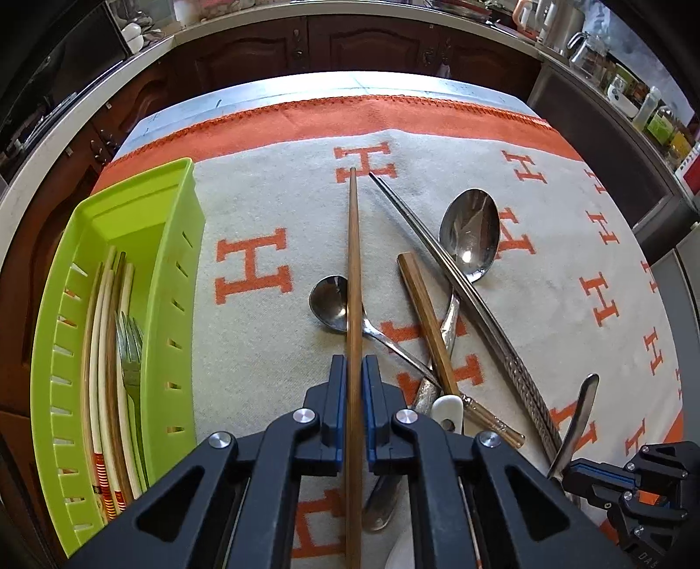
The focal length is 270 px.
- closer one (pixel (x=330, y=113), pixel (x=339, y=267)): pixel (x=339, y=267)
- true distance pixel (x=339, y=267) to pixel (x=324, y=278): 2.0 centimeters
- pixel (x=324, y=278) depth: 13.4 centimeters
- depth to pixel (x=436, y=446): 6.5 centimeters
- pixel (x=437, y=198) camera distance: 17.7 centimeters
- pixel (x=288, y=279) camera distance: 14.7 centimeters
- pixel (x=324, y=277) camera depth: 14.8 centimeters
